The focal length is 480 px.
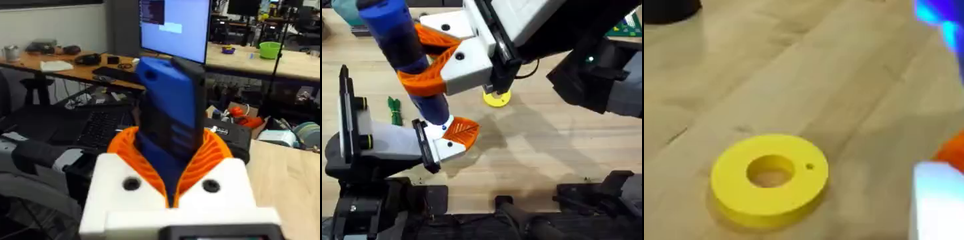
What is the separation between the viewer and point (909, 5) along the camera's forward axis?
0.655 m

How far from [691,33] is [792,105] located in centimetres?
18.5

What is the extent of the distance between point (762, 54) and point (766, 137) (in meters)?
0.167

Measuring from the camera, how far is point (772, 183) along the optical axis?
387mm

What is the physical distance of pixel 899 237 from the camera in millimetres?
343

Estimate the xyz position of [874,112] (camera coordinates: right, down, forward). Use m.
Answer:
(0.069, -0.007, 0.462)

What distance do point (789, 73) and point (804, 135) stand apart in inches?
4.09

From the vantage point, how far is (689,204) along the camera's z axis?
378 millimetres

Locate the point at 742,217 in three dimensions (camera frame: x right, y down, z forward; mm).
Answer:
(-42, 68, 352)

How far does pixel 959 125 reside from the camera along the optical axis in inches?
17.43

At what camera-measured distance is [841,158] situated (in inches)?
16.18

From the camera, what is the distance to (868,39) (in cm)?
57.6

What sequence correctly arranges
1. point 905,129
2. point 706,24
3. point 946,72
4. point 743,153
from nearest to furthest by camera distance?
point 743,153, point 905,129, point 946,72, point 706,24

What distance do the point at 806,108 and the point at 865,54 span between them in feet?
0.414

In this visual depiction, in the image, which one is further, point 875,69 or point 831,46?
point 831,46

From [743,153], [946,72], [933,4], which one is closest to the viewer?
[933,4]

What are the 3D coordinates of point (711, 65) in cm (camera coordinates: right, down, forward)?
(-9.6, -5.8, 53.2)

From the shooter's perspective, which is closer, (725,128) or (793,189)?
(793,189)

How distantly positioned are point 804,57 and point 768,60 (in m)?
0.039

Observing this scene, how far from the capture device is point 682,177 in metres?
0.400

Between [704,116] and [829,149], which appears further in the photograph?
[704,116]

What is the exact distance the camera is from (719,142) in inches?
17.04

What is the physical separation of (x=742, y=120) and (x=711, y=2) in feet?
0.860
